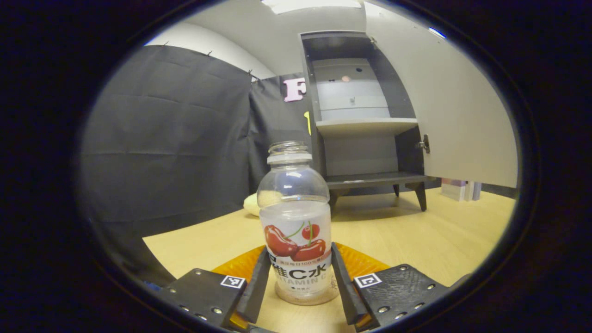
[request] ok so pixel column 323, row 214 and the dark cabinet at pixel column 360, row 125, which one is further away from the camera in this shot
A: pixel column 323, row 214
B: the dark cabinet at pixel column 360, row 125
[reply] B
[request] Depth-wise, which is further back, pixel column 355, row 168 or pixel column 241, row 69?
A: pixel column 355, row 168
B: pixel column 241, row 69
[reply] B
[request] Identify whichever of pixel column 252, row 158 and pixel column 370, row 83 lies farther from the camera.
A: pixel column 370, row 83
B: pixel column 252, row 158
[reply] B
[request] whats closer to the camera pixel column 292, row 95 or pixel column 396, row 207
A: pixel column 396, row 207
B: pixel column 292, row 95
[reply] A
